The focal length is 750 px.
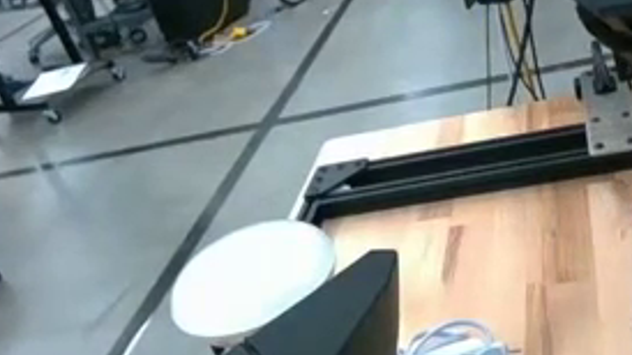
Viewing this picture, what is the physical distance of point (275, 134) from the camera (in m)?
3.184

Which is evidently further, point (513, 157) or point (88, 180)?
point (88, 180)

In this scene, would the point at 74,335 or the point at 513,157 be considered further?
the point at 74,335

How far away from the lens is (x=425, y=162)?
0.788 metres

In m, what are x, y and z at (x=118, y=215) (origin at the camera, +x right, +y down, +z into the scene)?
(-0.732, 0.142, 3.041)

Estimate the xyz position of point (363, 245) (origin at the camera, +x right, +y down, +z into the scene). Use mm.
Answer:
(47, 64, 715)

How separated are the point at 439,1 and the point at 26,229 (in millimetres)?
2258

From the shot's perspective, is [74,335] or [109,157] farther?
[109,157]

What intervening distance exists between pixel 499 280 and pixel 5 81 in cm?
418.6

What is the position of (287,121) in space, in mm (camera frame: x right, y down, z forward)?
(-108, -243, 3265)

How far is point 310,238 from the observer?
44.3cm

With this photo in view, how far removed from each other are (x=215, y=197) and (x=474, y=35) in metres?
1.411

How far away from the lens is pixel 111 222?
9.858 ft

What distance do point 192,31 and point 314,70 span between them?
3.681 ft

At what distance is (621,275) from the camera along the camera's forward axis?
554 mm

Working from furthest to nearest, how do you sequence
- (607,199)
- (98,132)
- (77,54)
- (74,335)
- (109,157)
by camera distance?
(77,54) → (98,132) → (109,157) → (74,335) → (607,199)

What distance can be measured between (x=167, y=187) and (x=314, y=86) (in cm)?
83.2

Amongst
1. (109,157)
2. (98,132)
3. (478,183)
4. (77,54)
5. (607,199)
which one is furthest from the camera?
(77,54)

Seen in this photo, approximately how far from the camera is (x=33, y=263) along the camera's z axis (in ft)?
9.652

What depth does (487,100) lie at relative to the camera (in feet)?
9.161

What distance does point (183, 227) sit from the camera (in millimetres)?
2790

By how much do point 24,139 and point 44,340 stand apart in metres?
1.975

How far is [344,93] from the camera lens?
10.910 feet
